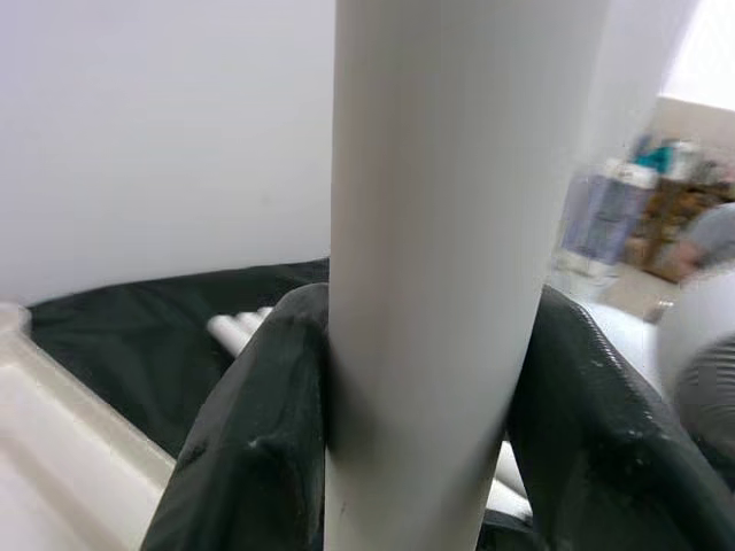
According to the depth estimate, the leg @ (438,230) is 5.8 cm from the camera.
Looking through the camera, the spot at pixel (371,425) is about 7.0 cm away.
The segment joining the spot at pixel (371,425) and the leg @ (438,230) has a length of 3.2 cm.
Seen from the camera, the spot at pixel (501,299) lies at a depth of 6.1 cm.
